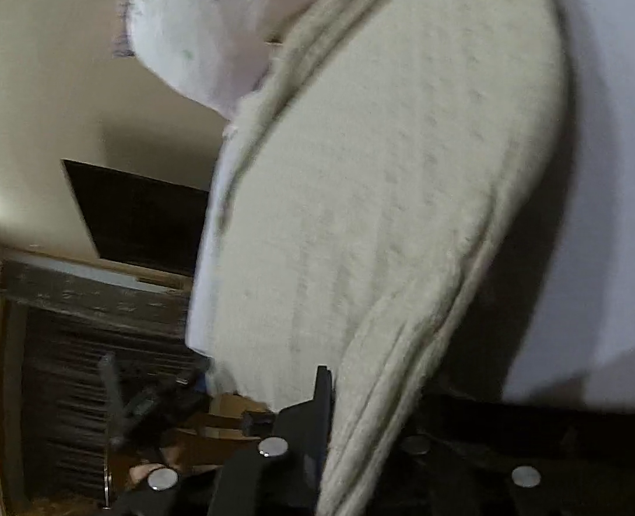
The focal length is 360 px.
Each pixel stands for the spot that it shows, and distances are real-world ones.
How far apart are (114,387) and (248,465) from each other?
0.424 m

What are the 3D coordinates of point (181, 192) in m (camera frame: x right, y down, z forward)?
(-0.443, -0.220, 1.103)

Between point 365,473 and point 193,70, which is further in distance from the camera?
point 193,70

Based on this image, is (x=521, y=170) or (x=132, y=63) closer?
(x=521, y=170)

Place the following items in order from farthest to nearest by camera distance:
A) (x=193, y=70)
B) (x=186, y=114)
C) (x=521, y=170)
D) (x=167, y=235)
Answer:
1. (x=167, y=235)
2. (x=186, y=114)
3. (x=193, y=70)
4. (x=521, y=170)

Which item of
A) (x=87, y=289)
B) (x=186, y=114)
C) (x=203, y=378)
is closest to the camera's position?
(x=203, y=378)

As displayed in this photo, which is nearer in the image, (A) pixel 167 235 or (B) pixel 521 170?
(B) pixel 521 170

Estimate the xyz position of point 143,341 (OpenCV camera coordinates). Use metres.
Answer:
(-1.680, 0.767, 3.114)

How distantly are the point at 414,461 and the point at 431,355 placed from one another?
2.6cm

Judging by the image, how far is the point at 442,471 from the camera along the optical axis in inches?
2.55

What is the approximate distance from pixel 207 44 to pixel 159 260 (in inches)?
56.64

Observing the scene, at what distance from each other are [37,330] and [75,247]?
1323 millimetres

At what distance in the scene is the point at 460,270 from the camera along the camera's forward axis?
84mm

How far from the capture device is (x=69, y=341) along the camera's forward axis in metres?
2.862

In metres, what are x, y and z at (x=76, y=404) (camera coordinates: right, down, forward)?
(-2.460, 1.394, 2.811)

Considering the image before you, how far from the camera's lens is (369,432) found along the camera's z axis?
0.240 ft

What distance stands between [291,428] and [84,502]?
4.104 metres

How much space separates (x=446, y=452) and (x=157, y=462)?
0.433 m

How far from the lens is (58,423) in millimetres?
2694

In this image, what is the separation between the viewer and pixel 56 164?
121.6cm

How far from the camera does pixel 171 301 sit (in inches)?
126.94

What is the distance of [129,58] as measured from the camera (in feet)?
2.469

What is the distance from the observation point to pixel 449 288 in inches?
3.24
